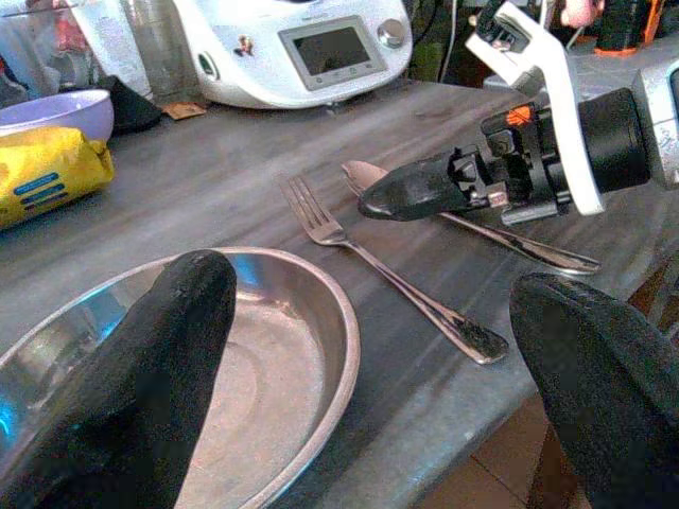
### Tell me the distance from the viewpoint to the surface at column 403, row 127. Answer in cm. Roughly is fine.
about 44 cm

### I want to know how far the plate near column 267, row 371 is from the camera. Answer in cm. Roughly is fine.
about 19 cm

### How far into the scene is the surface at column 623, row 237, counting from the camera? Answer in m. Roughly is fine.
about 0.24 m

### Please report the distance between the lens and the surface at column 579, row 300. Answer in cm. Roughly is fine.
about 8 cm

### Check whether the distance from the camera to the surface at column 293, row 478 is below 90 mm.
nope

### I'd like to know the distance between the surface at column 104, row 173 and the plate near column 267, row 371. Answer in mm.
about 273 mm

